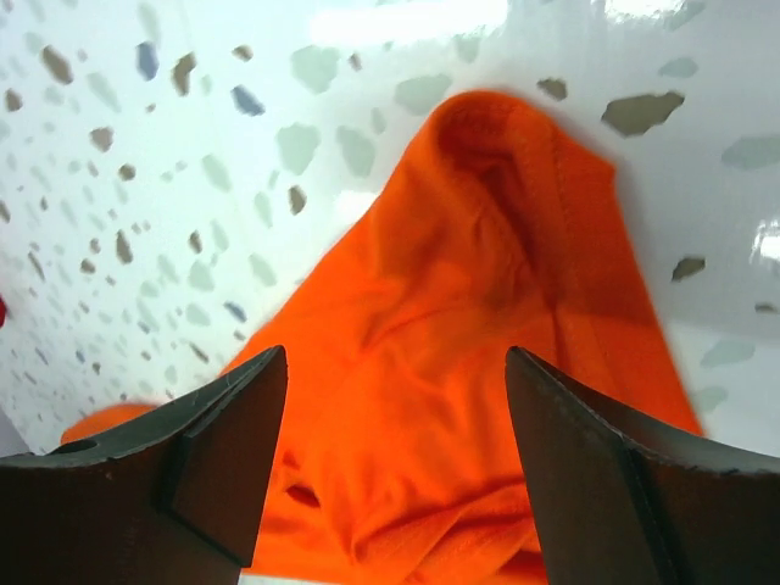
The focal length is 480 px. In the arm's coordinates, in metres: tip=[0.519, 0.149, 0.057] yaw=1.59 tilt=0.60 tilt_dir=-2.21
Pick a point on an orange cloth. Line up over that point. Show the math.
Orange cloth: pixel (491, 249)
Where the gripper would land: (448, 299)
Error right in the picture ≈ 0.015 m
Error up in the picture ≈ 0.024 m
Picture right, in the arm's axes = (cos(yaw), sin(yaw)) = (cos(1.59), sin(1.59)) = (-0.019, 1.000)
Picture up, in the arm's axes = (-sin(yaw), cos(yaw)) = (-1.000, -0.019)
Move = error right × picture right + error up × picture up = 0.015 × (-0.019, 1.000) + 0.024 × (-1.000, -0.019) = (-0.024, 0.015) m
New position = tip + move = (0.519, 0.149) + (-0.024, 0.015) = (0.495, 0.164) m
Length of the move = √((-0.024)² + 0.015²) = 0.028 m
Lined up before the move (within 0.02 m)? 0.028 ≥ 0.02, so no
